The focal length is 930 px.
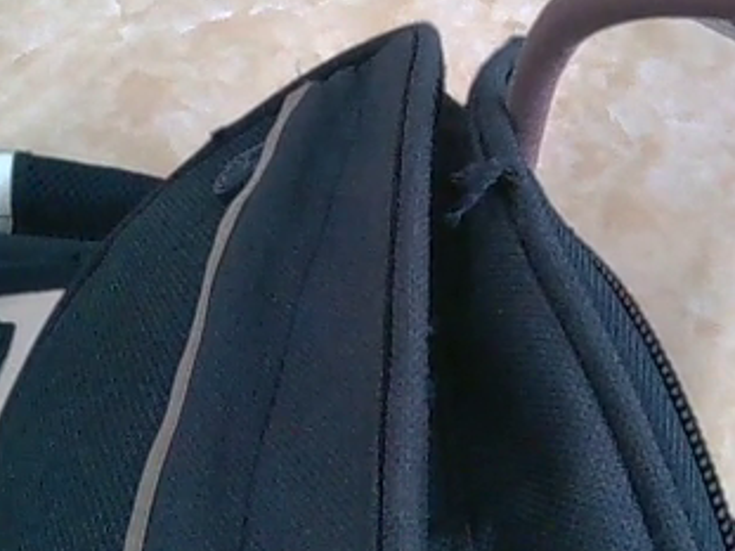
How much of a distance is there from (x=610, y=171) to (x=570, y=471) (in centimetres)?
39.3

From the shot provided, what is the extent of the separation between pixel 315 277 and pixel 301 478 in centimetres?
3.4

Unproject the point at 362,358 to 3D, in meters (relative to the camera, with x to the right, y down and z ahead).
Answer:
(-0.001, 0.011, 0.122)

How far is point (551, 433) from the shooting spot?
0.119 meters

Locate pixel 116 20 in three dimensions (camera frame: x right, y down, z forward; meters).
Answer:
(-0.131, -0.133, 0.490)

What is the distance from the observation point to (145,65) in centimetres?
47.6

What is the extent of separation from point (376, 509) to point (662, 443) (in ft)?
0.125

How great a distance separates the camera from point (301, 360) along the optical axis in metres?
0.133

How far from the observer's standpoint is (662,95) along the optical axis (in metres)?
0.522

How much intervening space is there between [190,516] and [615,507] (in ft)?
0.199

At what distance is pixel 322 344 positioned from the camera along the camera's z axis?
0.429ft

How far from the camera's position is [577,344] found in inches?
4.87

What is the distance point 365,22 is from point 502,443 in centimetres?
42.5

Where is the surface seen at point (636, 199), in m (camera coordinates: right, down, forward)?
(0.139, -0.039, 0.477)

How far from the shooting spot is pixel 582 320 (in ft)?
0.408

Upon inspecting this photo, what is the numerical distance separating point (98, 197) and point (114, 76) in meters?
0.139

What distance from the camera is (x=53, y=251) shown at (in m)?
0.331

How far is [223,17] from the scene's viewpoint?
0.503m
